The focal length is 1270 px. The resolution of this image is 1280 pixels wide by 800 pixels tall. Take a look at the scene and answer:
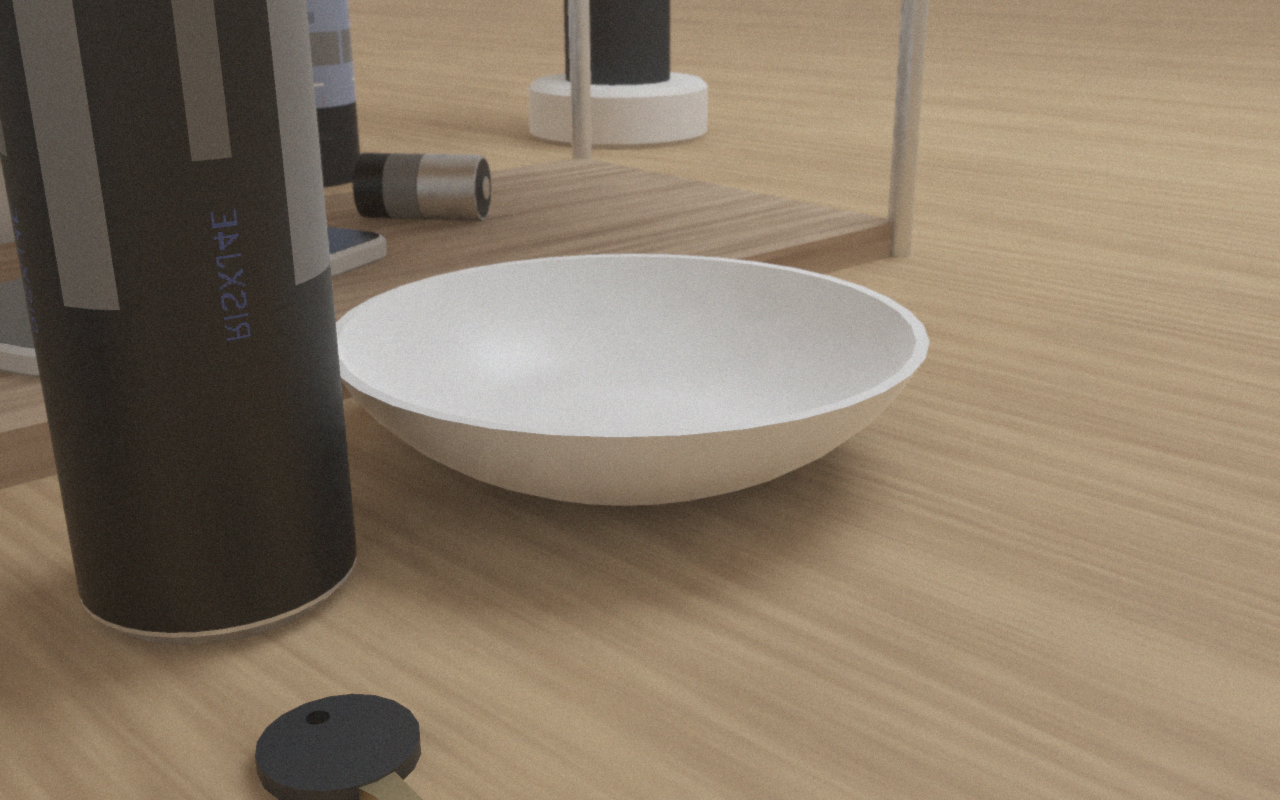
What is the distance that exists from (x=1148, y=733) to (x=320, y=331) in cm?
15.9

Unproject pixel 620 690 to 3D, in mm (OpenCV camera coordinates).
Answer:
(-3, 51, 221)

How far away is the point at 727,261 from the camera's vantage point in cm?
37.1

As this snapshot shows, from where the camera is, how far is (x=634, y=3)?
2.444 feet

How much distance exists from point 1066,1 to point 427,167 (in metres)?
1.954

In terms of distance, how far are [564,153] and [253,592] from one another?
543 millimetres

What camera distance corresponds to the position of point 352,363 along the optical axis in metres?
0.303

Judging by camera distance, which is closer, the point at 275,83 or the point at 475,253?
the point at 275,83

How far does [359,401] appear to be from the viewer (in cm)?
28.0

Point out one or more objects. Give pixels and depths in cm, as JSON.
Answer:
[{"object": "battery", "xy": [422, 186], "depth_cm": 49.7}, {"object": "key", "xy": [340, 750], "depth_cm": 20.0}]

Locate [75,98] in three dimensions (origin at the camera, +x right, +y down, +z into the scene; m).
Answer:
(-0.088, -0.047, 0.197)

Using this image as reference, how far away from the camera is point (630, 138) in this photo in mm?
749

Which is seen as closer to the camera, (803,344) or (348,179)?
(803,344)

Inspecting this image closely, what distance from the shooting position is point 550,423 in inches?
12.94

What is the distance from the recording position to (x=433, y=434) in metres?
0.260

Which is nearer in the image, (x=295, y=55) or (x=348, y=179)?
(x=295, y=55)

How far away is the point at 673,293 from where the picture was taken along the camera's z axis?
0.374 metres

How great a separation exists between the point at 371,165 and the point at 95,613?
0.296m
